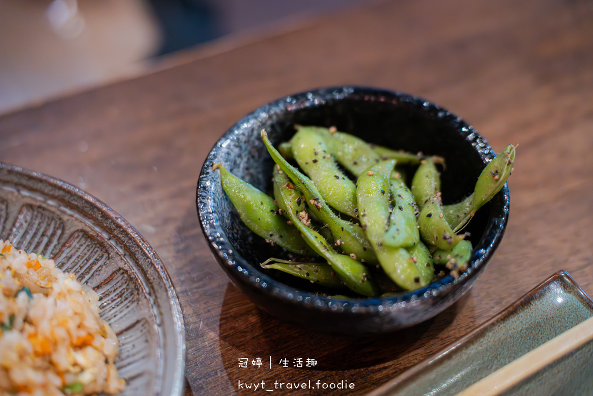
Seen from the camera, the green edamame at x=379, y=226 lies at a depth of 19 centimeters.
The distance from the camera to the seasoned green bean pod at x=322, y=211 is 20 centimeters.
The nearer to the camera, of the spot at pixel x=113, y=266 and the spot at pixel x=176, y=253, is the spot at pixel x=113, y=266.
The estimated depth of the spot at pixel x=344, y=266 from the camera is 19 centimeters.
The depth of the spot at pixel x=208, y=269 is 24 centimeters.
